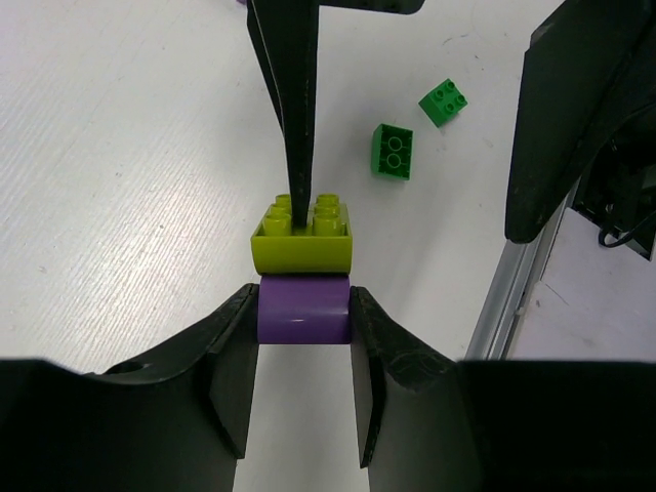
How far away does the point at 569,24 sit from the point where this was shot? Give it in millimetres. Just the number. 116
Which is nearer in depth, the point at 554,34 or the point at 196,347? point at 196,347
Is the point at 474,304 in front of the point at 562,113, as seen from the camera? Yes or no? No
